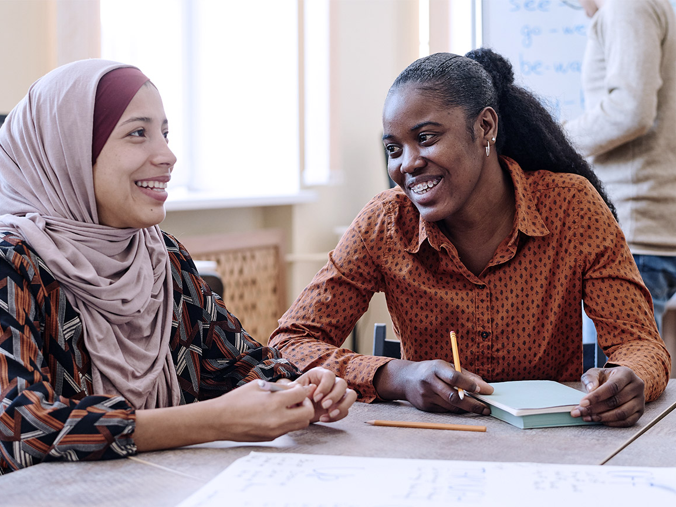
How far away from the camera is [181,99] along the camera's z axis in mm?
3321

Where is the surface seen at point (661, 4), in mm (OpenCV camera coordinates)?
(926, -713, 2158)

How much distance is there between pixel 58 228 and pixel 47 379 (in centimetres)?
27

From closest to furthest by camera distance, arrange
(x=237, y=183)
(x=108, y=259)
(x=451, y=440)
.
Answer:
(x=451, y=440)
(x=108, y=259)
(x=237, y=183)

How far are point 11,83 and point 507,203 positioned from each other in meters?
1.68

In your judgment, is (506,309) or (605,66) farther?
(605,66)

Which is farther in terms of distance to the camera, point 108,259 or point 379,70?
point 379,70

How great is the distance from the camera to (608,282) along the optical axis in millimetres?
1411

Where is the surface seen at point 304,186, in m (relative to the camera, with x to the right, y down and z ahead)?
(-0.16, -0.32, 3.70)

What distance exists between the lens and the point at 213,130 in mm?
3476

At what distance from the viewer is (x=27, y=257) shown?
1107mm

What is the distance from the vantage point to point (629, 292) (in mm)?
1398

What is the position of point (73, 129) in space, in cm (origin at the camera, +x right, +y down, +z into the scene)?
(-41, -19, 121)

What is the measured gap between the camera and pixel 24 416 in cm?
96

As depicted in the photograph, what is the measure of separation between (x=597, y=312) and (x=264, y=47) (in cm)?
254

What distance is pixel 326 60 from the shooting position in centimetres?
363

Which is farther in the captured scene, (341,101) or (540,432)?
(341,101)

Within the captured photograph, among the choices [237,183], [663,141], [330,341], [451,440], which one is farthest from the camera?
[237,183]

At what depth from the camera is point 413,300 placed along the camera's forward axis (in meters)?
1.50

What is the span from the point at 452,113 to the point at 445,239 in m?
0.24

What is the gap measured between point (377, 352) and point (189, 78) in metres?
2.12

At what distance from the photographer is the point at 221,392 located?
136 centimetres

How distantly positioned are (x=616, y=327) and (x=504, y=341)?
0.68 ft
